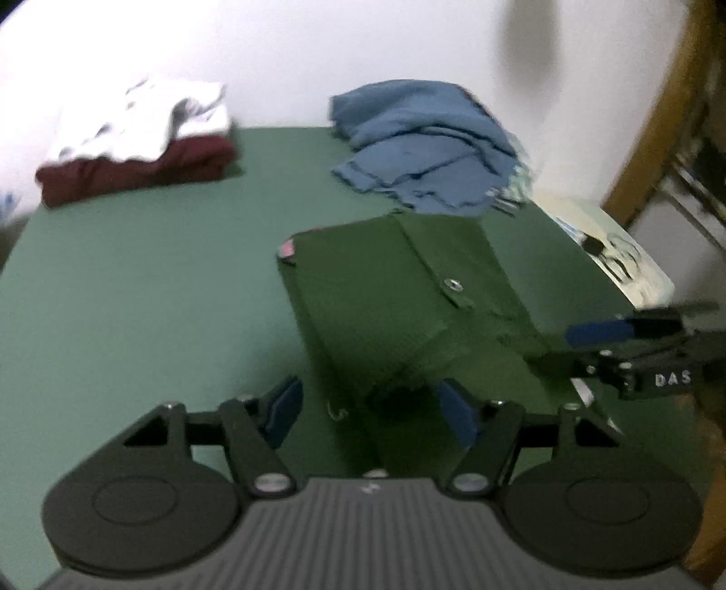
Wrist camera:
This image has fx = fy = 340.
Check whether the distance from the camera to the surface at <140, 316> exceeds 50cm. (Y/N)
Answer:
N
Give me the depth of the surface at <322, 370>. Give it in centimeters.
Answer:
Its depth is about 22.2cm.
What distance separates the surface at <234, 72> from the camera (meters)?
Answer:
Somewhere near 0.416m.
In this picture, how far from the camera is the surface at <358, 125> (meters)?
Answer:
It's 0.476m away.
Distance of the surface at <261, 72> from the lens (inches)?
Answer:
I'd say 17.2in.
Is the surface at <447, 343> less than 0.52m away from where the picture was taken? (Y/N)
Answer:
Y
